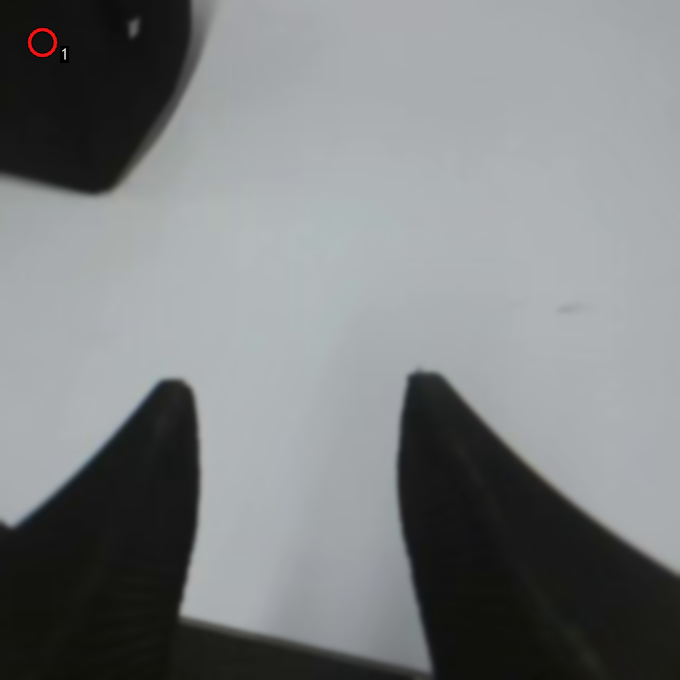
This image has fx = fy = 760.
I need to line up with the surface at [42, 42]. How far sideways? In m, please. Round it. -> left: 0.11
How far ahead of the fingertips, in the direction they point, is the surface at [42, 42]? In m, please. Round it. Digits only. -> 0.25
